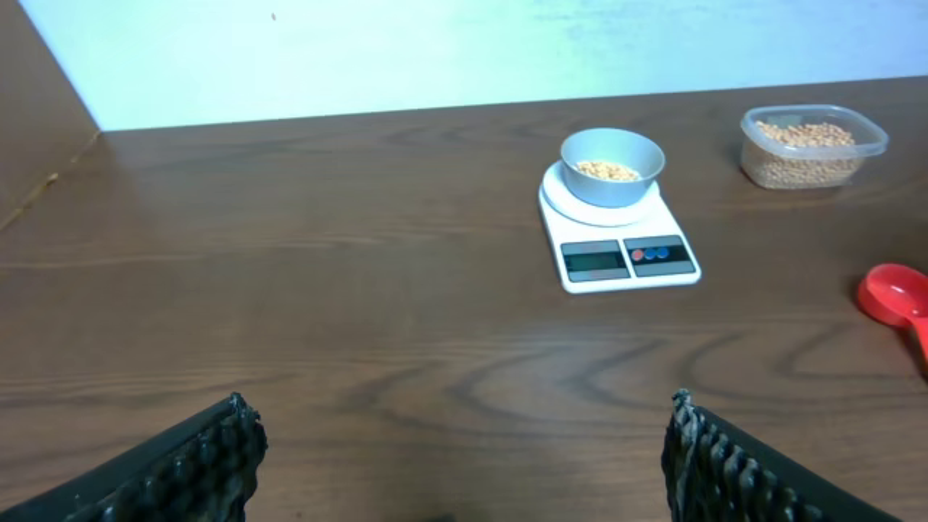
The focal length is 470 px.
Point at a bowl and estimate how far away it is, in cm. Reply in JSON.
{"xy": [614, 145], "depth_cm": 60.6}
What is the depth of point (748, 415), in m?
0.41
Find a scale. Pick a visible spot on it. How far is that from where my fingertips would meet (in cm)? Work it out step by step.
Where the fingertips would meet: pixel (463, 427), depth ≈ 9.5 cm
Scale: pixel (619, 247), depth ≈ 53.7 cm
Forward = object depth − fingertip depth = 53.7 − 9.5 = 44.2 cm
Right of the fingertips ≈ 17.4 cm
Down from the fingertips ≈ -4.9 cm
Total distance = √(forward² + right² + down²) = √(44.2² + 17.4² + (-4.9)²) = 47.8 cm
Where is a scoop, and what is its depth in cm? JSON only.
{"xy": [893, 284], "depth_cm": 48.2}
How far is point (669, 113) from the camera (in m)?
0.80
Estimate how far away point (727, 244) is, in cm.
56.4
